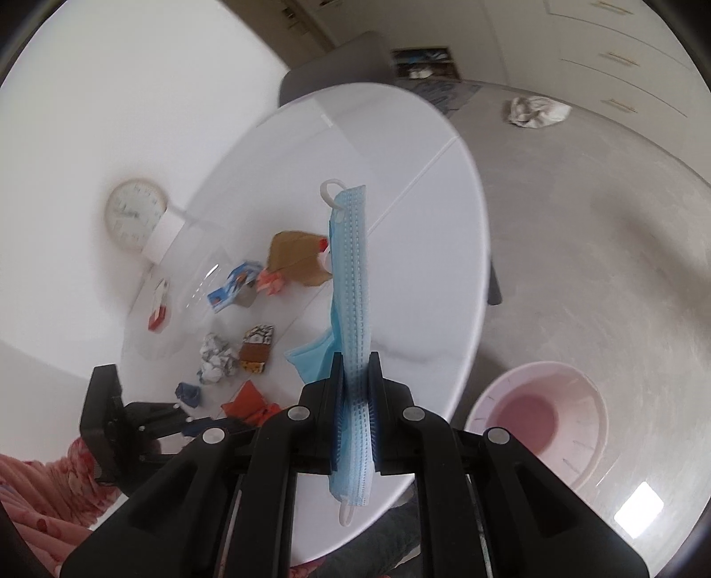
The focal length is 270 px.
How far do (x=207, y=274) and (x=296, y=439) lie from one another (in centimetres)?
54.7

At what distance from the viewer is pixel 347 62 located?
59.9 cm

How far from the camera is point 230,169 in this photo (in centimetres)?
72.1

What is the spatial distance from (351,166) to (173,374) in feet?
1.743

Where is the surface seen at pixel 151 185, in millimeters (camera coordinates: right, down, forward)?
(-678, -357, 675)

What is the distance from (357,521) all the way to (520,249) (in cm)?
104.7

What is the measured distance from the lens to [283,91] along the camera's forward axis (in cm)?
77.2

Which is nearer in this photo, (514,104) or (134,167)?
(134,167)

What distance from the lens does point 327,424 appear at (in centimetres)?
7.5

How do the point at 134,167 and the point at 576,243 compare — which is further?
the point at 576,243

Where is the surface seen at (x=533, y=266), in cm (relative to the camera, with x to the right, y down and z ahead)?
(67.8, -9.8, 87.6)

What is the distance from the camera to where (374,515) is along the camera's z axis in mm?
200

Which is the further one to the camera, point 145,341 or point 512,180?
point 512,180

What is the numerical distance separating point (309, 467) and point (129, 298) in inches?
46.83

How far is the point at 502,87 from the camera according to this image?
123.7cm

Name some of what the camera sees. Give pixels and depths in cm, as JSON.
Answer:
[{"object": "blue face mask", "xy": [353, 294], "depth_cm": 11.1}, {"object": "pink bin", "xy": [542, 418], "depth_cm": 44.8}, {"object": "clock", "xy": [133, 218], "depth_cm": 69.2}]

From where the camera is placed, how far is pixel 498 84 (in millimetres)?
1235

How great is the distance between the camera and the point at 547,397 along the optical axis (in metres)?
0.462
